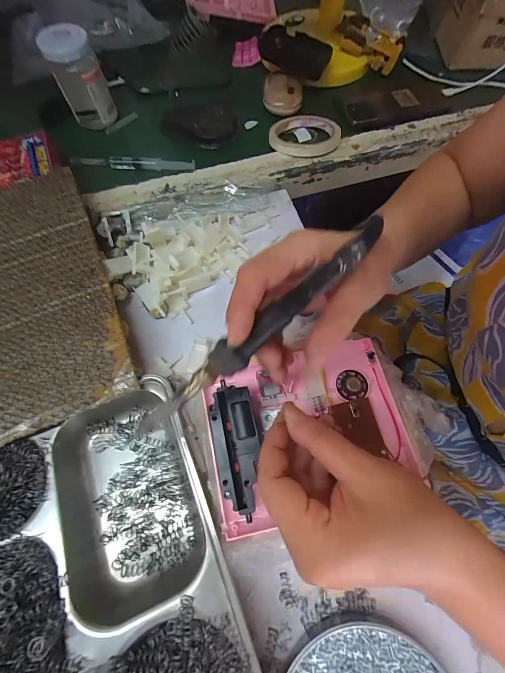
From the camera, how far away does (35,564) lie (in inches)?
8.02

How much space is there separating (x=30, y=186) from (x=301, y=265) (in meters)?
0.322

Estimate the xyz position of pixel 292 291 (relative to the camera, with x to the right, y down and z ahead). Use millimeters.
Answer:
(24, -27, 172)

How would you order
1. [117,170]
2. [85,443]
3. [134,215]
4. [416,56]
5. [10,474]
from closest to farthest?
[10,474] → [85,443] → [134,215] → [117,170] → [416,56]

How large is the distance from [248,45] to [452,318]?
1.881 ft

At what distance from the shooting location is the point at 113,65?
472mm

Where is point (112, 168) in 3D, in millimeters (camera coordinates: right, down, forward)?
(-196, -235, 402)

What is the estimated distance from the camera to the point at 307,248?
0.569 feet

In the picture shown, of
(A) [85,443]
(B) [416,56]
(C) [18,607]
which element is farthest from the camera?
(B) [416,56]

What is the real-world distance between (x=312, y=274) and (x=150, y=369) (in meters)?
0.202

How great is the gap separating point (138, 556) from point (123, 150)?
0.525 m

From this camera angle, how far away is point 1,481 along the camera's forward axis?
227 mm

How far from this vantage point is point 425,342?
349 millimetres

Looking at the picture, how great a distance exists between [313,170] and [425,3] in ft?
1.621

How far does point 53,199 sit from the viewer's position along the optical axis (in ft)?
1.005

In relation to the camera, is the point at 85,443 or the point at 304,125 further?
the point at 304,125

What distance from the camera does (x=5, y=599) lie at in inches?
7.52

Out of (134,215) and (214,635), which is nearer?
(214,635)

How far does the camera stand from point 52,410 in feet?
0.779

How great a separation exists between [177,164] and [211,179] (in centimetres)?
5.6

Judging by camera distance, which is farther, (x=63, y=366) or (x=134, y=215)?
(x=134, y=215)

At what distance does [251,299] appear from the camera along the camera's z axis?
0.154 meters

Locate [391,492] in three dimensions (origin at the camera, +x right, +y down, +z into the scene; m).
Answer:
(0.072, 0.080, 0.148)
